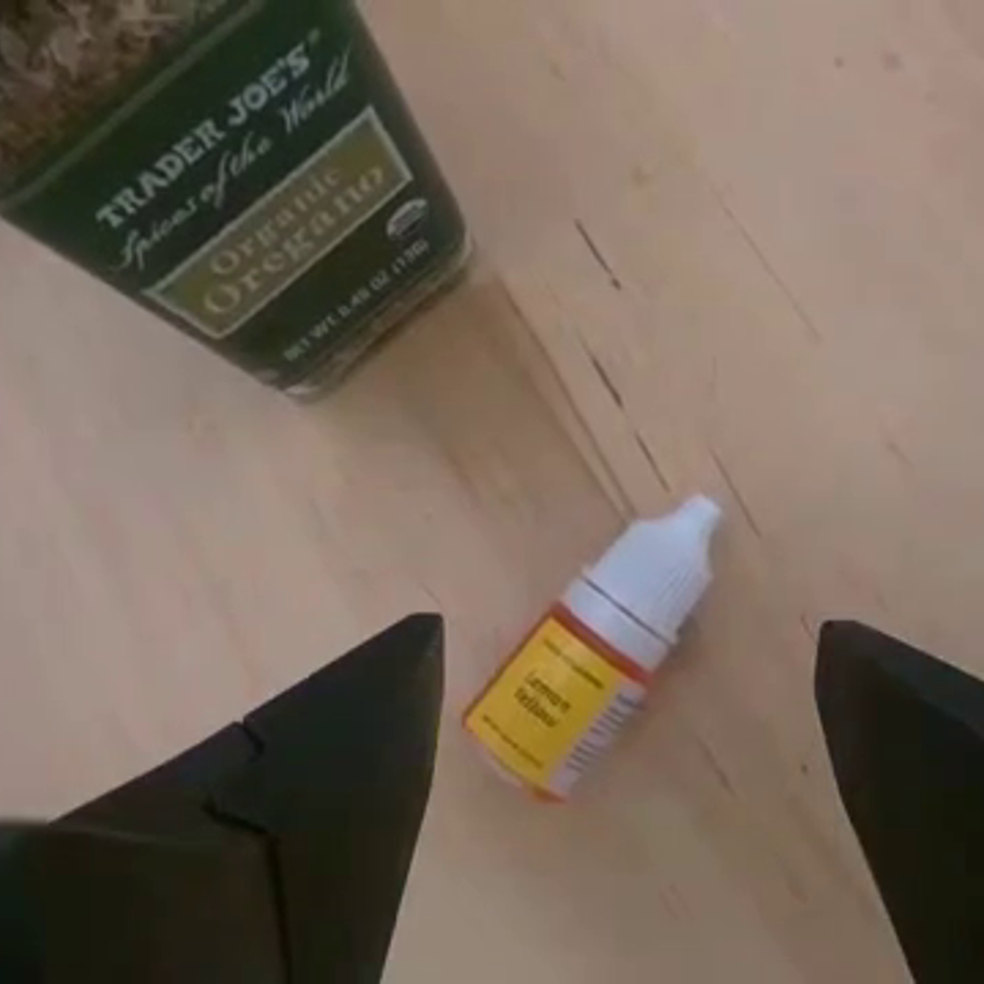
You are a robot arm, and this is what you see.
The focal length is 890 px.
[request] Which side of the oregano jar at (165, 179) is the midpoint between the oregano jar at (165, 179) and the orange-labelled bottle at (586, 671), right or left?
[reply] Right.
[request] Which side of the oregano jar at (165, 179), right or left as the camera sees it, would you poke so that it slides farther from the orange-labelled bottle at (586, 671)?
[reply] Right.
